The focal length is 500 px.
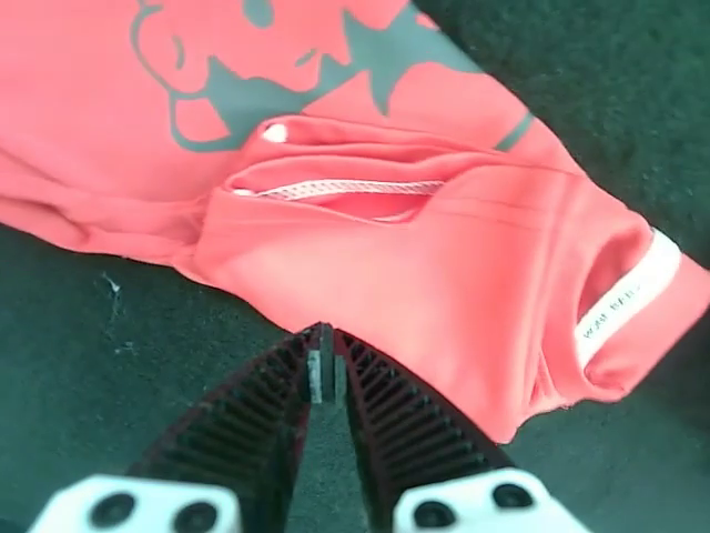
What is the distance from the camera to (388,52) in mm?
167

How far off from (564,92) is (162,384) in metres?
0.197

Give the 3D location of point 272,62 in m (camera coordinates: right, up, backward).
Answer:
(-0.031, 0.069, -0.170)

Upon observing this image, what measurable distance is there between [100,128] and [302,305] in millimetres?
96

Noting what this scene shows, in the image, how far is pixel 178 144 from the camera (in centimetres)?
18.0

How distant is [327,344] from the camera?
127mm

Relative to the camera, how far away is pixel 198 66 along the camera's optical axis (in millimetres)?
171

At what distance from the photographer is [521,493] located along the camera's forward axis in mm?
78

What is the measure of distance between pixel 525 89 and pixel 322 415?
0.158 meters

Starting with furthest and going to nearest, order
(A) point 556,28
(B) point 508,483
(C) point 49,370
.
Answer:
(C) point 49,370
(A) point 556,28
(B) point 508,483

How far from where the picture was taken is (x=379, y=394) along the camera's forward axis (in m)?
0.106

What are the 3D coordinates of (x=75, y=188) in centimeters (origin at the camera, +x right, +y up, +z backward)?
(-10.4, 2.8, -18.0)

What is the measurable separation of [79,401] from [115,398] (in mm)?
17

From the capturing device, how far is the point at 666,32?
6.19 inches

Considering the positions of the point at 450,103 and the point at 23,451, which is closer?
the point at 450,103

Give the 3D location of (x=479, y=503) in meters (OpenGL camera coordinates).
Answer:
(0.017, -0.035, -0.075)

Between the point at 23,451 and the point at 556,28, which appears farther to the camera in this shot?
the point at 23,451

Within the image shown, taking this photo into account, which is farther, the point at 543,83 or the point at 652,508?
the point at 652,508

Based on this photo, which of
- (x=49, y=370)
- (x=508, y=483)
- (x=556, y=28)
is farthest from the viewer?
(x=49, y=370)

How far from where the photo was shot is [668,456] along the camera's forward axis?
0.232m

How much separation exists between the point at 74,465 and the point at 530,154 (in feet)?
0.817

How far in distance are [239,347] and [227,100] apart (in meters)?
0.098

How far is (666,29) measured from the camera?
6.17 inches
